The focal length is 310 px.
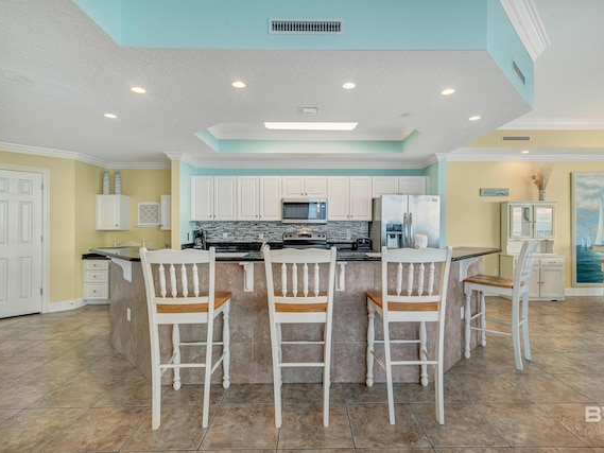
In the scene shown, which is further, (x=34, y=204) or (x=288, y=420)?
(x=34, y=204)

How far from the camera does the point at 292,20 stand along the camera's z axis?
2.01m

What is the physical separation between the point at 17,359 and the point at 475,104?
5.00m

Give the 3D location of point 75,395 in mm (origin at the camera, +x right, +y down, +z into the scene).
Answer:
(-1703, 1277, 2422)

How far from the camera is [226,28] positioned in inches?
80.1

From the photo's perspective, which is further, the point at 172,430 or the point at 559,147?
the point at 559,147

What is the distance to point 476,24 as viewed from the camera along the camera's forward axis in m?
1.97

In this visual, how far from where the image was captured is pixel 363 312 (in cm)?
250

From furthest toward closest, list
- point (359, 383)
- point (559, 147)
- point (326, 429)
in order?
point (559, 147)
point (359, 383)
point (326, 429)

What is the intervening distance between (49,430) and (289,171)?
4.41m

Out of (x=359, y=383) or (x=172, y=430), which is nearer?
(x=172, y=430)

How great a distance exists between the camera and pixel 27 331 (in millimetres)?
3935

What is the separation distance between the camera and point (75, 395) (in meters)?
2.42

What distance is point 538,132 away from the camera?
4596 millimetres

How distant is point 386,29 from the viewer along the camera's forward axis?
2006 millimetres

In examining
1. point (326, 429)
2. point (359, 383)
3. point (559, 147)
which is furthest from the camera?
point (559, 147)

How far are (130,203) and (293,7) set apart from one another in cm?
482

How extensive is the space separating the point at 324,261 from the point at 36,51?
91.2 inches

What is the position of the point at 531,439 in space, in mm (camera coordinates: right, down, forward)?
(1364, 1267, 1769)

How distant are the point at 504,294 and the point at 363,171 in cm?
337

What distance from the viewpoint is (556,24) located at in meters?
2.49

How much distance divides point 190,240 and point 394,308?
4.20m

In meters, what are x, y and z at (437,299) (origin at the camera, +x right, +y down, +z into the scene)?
(0.89, 0.48, 1.98)
